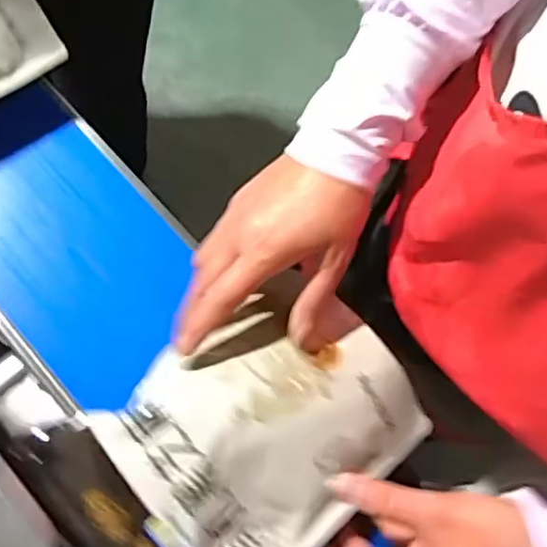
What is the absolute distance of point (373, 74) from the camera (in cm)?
35.8

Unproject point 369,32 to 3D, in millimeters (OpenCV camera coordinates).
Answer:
(54, -138, 365)

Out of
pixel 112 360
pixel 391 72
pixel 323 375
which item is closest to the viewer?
pixel 391 72

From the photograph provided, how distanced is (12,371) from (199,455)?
0.557 feet

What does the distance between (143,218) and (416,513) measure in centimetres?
27.6

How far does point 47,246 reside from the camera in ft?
1.485

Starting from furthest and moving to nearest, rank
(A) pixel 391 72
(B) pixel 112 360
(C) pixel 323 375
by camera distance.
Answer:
(B) pixel 112 360 → (C) pixel 323 375 → (A) pixel 391 72

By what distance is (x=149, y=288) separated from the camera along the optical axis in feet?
1.517

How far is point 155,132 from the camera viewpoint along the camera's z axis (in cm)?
141.2

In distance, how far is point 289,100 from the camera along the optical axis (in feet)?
5.243

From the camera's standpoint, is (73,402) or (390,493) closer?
(390,493)

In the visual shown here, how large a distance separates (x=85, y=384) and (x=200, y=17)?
1330mm

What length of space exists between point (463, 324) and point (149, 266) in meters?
0.233

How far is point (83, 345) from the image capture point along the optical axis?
437mm

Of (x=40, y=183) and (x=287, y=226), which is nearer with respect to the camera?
(x=287, y=226)

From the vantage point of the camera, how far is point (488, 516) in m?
0.345

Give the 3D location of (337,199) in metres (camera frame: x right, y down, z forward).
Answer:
(0.035, -0.042, 0.364)

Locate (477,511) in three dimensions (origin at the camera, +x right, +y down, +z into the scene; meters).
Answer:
(0.105, 0.125, 0.346)

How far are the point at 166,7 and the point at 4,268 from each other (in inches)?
49.30

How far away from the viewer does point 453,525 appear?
0.341 m

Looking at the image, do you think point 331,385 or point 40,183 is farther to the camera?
point 40,183

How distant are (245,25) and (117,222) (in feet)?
4.155

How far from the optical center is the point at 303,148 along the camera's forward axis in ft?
1.227
